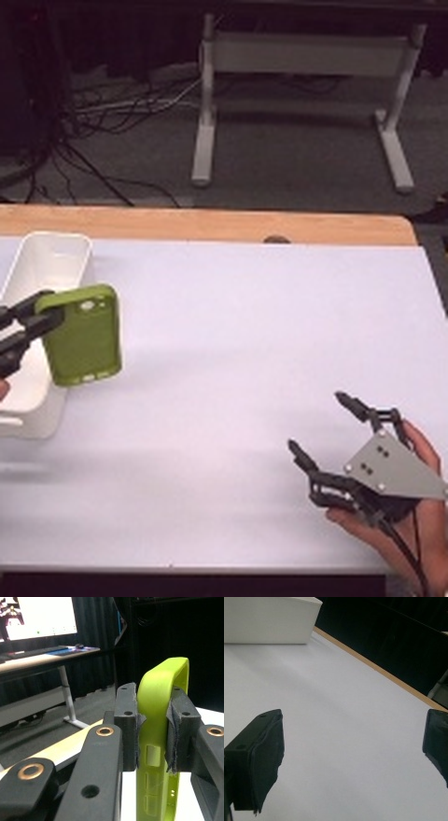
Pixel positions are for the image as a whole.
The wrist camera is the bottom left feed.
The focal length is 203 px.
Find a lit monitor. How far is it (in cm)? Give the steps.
Pixel: (35, 616)
Edge pixels: (2, 619), (72, 613)
Size in pixels = sqrt((72 - 2)**2 + (619 - 613)**2) = 70 px
True size ~ 55.1 cm
Distance from the camera = focal length * true size / size in pixels = 203 * 55.1 / 70 = 159.8 cm
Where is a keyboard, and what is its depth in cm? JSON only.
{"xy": [37, 652], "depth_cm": 149.6}
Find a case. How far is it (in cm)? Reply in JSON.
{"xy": [157, 737], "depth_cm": 9.9}
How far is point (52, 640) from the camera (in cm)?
202.1
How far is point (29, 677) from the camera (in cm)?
194.7
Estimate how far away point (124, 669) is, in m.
1.62
